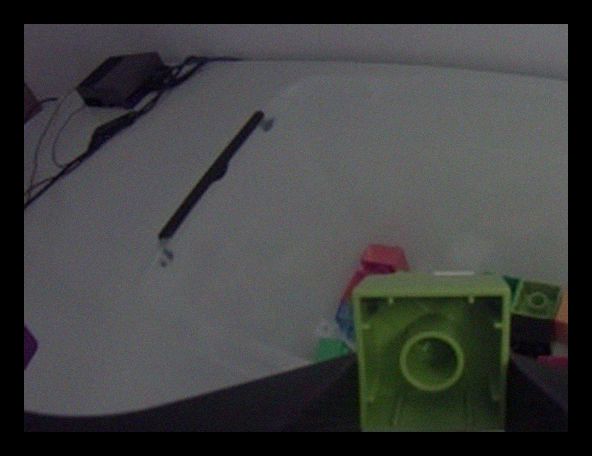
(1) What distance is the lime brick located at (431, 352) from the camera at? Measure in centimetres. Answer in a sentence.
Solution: The lime brick located at (431, 352) lies at roughly 10.0 cm from the camera.
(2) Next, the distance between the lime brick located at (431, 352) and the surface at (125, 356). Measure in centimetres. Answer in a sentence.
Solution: The lime brick located at (431, 352) and the surface at (125, 356) sit about 46.5 cm from each other.
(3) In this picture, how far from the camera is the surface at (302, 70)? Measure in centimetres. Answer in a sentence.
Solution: The z-distance from the camera to the surface at (302, 70) is 73.4 cm.
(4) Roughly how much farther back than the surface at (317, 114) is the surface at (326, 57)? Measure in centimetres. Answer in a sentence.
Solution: Seen from the camera, the surface at (326, 57) lies further off than the surface at (317, 114) by about 39.7 cm.
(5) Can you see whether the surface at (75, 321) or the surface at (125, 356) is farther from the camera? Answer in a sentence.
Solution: Ranking the surface at (75, 321) and the surface at (125, 356) by depth, the farther comes out as the surface at (75, 321).
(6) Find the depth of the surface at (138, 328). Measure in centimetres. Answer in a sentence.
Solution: The range from the camera to the surface at (138, 328) is 51.6 cm.
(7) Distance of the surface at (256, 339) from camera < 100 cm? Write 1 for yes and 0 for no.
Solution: 1
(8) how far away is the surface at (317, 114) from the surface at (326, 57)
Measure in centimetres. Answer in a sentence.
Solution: The surface at (317, 114) lies at a distance from the surface at (326, 57) of about 43.8 cm.
